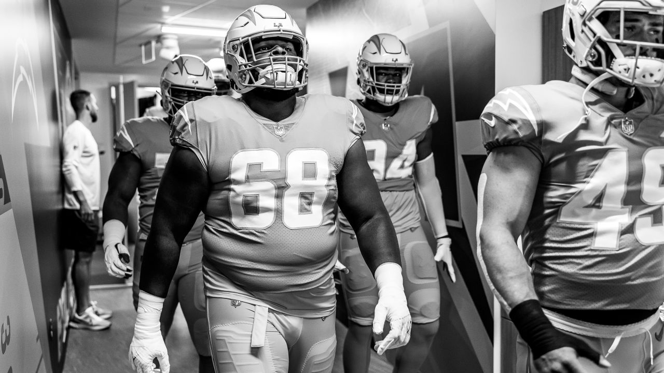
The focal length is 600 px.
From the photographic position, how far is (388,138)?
2803 millimetres

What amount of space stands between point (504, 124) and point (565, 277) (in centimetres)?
36

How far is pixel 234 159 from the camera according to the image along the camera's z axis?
1.53 metres

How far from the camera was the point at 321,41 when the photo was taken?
17.1 feet

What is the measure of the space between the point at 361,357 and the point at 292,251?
4.34 ft

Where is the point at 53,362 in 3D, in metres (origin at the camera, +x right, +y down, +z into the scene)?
(-1.39, 0.88, 3.00)

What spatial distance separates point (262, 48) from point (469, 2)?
5.84ft

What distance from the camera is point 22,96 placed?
238 centimetres

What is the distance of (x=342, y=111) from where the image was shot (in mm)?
1684

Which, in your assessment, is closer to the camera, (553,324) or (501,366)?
(553,324)

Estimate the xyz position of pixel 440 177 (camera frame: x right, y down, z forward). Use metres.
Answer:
(0.63, -0.05, 3.50)

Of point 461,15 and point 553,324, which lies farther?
point 461,15

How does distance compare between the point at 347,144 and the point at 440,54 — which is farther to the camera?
the point at 440,54

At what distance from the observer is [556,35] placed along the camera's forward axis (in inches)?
108

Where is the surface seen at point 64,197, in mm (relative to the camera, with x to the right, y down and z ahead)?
(-1933, 80, 4348)

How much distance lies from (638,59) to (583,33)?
0.14 metres

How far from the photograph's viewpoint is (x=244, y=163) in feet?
5.04

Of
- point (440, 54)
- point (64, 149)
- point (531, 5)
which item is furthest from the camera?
point (64, 149)

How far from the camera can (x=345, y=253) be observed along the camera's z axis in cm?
278

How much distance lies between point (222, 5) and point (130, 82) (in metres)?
5.42

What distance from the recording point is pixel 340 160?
163 centimetres

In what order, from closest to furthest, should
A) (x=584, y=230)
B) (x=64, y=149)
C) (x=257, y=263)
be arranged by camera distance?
(x=584, y=230) < (x=257, y=263) < (x=64, y=149)

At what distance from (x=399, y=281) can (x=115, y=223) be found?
4.68 ft
